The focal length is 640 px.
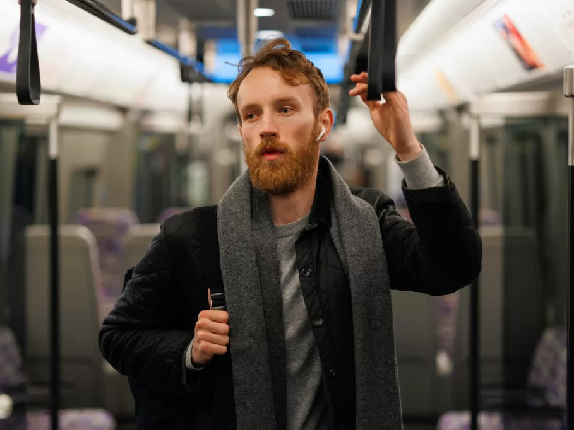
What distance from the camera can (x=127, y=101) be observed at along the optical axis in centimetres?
689

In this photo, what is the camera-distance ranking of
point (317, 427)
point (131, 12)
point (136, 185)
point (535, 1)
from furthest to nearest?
1. point (136, 185)
2. point (535, 1)
3. point (131, 12)
4. point (317, 427)

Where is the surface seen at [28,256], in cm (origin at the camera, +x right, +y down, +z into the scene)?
(-164, 26, 403)

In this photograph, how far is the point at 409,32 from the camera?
435 cm

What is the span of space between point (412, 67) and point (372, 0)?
4.58 m

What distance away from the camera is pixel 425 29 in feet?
13.5

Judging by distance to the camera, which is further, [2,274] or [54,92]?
[54,92]

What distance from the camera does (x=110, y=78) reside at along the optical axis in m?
5.88

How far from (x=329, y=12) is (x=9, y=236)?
8.12ft

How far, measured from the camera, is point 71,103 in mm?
6059

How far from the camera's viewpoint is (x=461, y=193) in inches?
273

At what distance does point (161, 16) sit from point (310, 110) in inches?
82.3

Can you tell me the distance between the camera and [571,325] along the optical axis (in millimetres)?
1536

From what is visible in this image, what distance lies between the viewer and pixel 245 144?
160cm

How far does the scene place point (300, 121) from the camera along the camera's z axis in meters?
1.57

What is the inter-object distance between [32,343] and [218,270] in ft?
9.81

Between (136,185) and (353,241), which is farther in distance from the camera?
(136,185)

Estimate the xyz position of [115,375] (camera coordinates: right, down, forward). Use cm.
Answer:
(-112, 105, 416)

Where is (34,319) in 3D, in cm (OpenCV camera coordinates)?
(-162, 68, 409)

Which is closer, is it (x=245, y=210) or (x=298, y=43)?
(x=245, y=210)

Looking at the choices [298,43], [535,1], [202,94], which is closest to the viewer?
[535,1]

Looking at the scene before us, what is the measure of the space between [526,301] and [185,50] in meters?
2.64

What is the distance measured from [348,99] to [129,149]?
457 centimetres
